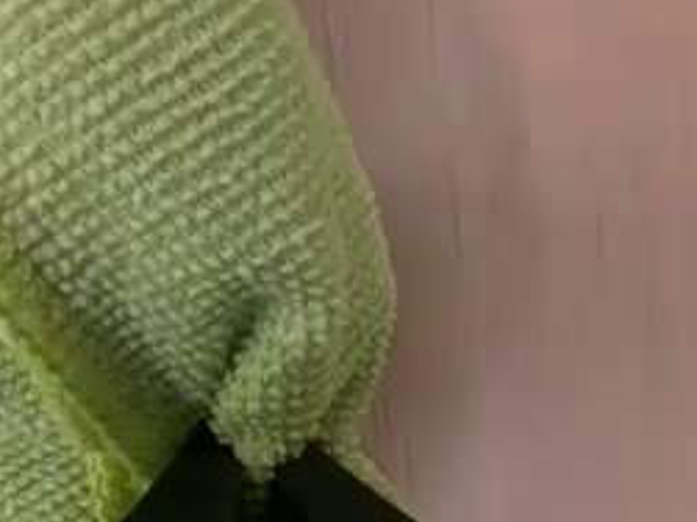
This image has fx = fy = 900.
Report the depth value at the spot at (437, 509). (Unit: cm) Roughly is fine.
Around 11 centimetres.
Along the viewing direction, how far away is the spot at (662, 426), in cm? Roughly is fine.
Around 12 centimetres.
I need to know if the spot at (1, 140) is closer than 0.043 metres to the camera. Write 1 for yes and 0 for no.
0
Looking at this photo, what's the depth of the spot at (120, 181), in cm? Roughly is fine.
Around 9 centimetres.
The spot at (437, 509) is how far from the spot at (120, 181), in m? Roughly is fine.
Around 0.06 metres.
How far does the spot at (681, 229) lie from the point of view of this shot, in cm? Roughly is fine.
Around 11 centimetres.
